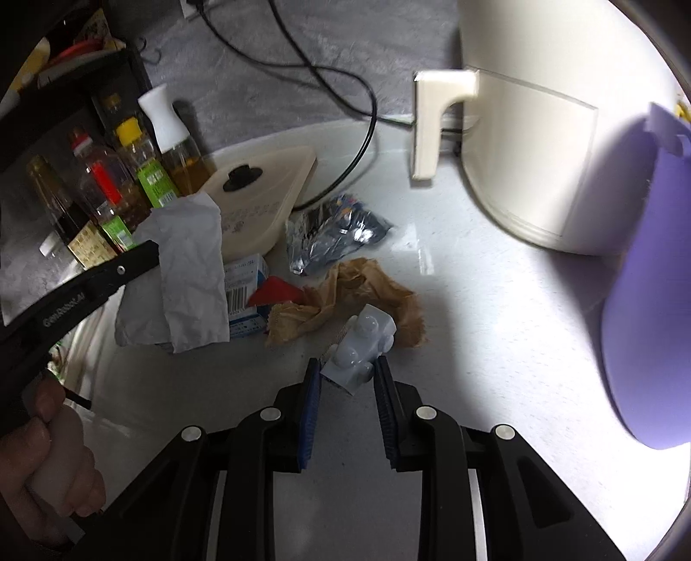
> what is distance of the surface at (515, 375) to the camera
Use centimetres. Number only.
13.4
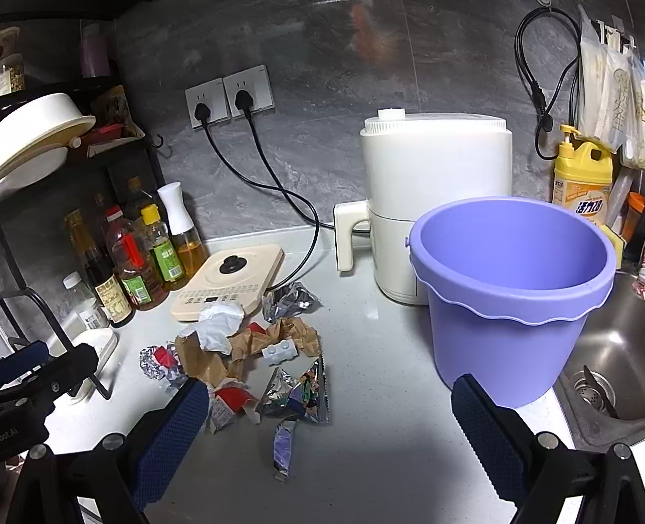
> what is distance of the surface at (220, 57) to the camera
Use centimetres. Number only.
47.3
